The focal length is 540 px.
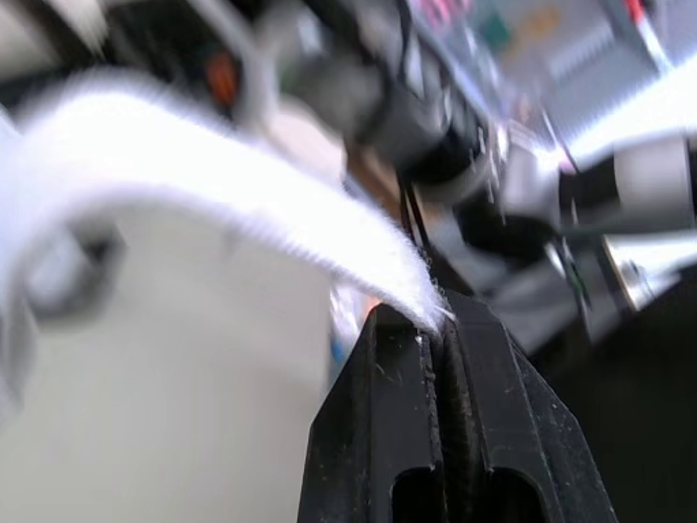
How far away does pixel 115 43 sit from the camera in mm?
178

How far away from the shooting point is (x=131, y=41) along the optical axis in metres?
0.176

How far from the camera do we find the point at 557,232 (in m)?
0.330

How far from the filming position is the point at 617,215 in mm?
314

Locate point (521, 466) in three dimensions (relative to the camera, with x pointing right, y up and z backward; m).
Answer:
(0.019, -0.022, -0.057)

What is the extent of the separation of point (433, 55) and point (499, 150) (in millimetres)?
86

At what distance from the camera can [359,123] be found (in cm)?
28.8

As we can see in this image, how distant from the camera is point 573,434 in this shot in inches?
2.46

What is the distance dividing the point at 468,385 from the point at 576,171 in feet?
1.019

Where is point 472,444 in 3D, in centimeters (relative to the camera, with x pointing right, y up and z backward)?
(1.4, -2.1, -6.0)

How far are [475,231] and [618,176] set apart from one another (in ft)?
0.306

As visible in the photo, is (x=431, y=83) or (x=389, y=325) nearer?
(x=389, y=325)

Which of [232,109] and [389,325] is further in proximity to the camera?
[232,109]

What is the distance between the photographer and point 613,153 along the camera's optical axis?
33.1 cm

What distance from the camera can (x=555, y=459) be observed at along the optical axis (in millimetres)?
59

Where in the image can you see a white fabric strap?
(210, 185)

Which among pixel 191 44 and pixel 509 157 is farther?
pixel 509 157
